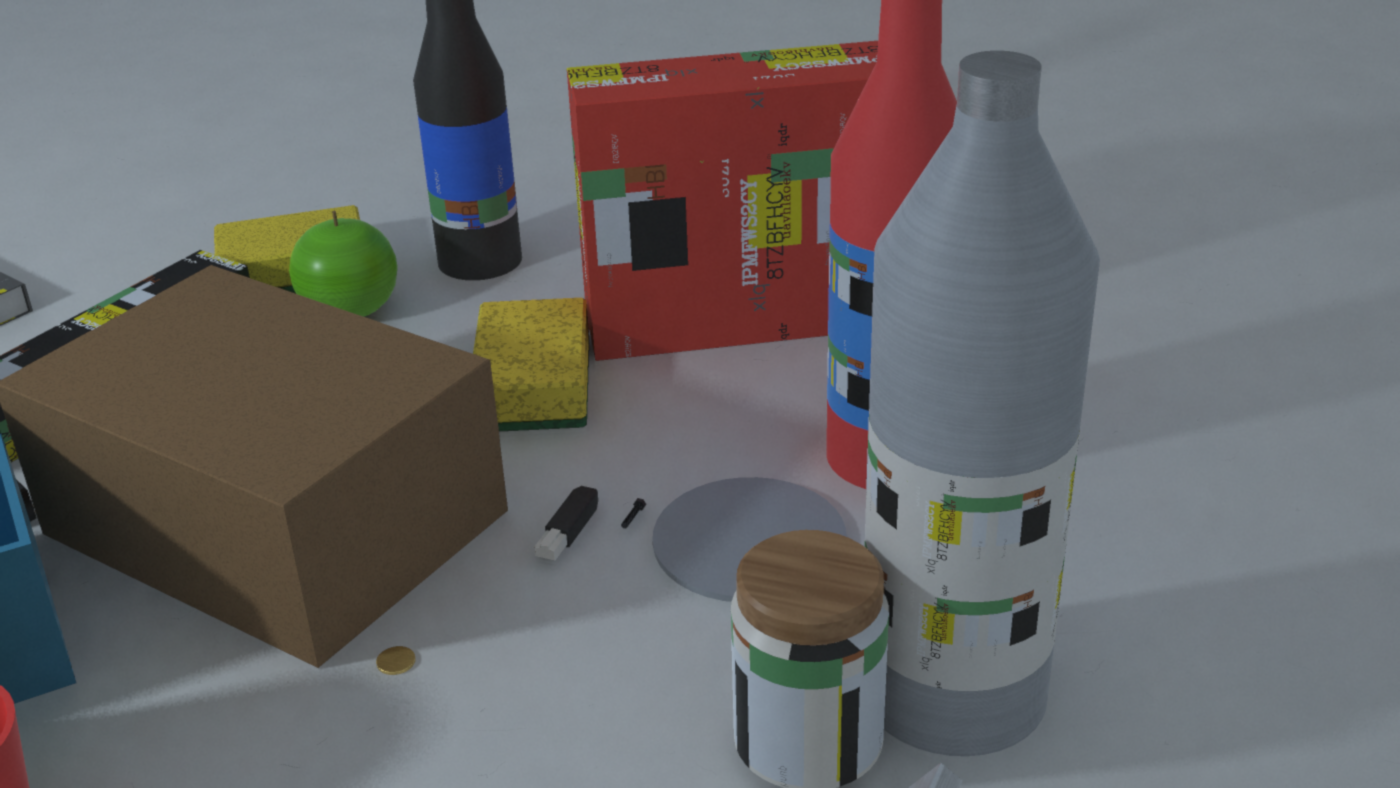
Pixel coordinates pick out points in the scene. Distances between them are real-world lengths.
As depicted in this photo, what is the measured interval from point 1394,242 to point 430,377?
2.298ft

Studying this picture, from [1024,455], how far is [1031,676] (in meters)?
0.127

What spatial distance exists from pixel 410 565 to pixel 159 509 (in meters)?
0.127

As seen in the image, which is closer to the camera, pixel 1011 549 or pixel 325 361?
pixel 1011 549

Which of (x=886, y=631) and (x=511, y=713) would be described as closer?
(x=886, y=631)

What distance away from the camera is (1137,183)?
3.966ft

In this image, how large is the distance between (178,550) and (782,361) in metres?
0.389

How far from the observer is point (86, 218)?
47.76 inches

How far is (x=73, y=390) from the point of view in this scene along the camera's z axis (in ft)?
2.680

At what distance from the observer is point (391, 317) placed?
1071 mm

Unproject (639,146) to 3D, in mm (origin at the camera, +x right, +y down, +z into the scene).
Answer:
(-36, -146, 941)

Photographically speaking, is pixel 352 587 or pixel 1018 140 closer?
pixel 1018 140

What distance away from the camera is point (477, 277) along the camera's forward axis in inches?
43.70

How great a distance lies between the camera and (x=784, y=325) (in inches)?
40.29

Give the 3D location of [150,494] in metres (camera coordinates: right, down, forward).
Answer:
(-0.272, 0.050, 0.791)

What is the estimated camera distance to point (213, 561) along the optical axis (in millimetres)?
788

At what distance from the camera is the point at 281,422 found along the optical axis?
786 mm
